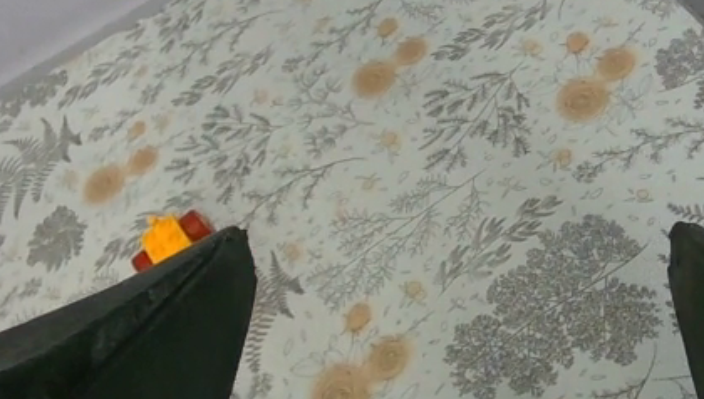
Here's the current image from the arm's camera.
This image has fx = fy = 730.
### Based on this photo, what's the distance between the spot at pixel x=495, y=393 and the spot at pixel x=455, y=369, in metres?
0.032m or so.

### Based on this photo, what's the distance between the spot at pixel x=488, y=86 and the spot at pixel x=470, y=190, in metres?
0.094m or so.

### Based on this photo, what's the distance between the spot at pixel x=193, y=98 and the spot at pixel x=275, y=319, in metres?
0.244m or so.

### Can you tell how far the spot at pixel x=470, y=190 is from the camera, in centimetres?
Approximately 54.0cm.

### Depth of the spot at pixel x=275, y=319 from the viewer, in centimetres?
The spot at pixel x=275, y=319 sits about 55.7cm away.

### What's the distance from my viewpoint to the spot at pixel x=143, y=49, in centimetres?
The depth is 75.2cm.

